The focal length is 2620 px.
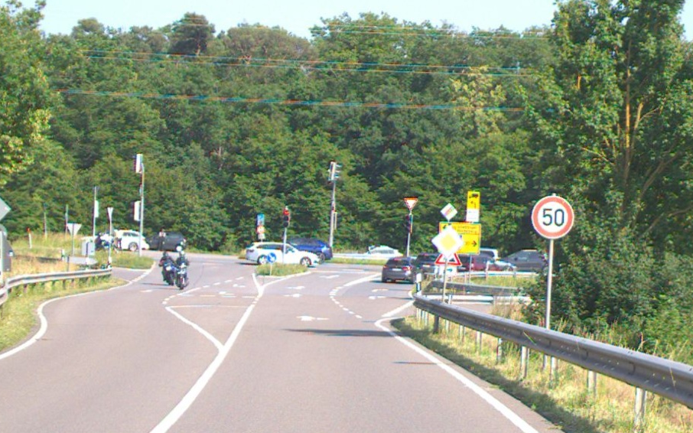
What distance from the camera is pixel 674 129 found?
159 feet

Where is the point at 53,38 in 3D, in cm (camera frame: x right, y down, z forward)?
(-592, -356, 5313)

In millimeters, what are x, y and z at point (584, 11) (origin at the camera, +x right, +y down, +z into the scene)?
(4519, -3868, 49865)

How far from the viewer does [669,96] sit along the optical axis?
162ft

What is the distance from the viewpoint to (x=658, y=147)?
162ft

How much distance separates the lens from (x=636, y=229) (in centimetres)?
4872

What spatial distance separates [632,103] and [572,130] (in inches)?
50.3

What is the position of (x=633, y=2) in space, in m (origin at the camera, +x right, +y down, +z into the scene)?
(5.42, -4.00, 49.55)

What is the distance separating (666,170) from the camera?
161 feet

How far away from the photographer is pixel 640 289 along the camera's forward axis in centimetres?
4713

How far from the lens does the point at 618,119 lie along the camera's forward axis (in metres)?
48.9

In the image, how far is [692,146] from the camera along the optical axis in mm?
48341

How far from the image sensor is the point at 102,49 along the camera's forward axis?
52922 mm
